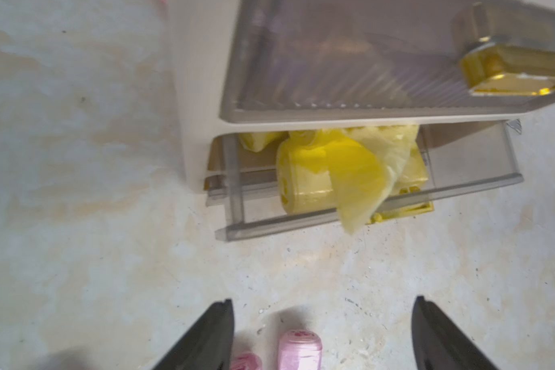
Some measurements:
Query: To center the gripper on the pink roll at (299, 362), go left or right?
Result: left
Query: For the tool to point directly at the pink roll at (299, 362), does it move up or down in the camera picture?
Result: down
Query: Would moving the gripper 0.024 meters in its pointing direction leave it still before the pink roll at (299, 362)? (Y/N)
Result: Y
